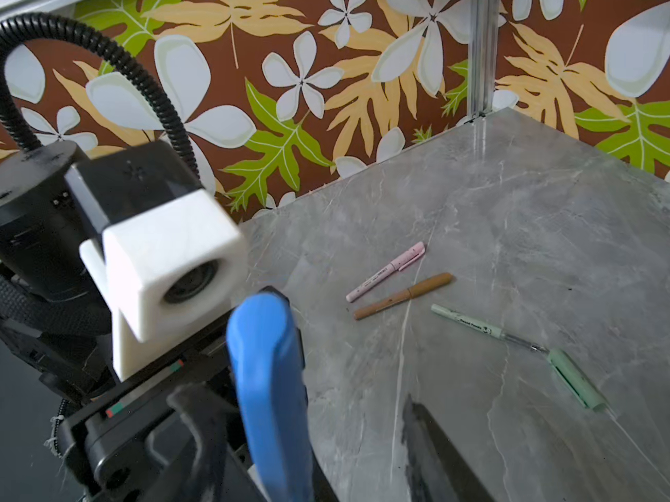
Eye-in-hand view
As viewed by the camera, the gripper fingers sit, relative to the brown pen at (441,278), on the left.
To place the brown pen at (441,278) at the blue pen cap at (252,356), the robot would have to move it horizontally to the left in the image.
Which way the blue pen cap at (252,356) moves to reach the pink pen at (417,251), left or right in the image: right.
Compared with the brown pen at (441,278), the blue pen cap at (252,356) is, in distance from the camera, closer.
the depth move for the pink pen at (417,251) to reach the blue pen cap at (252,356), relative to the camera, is closer
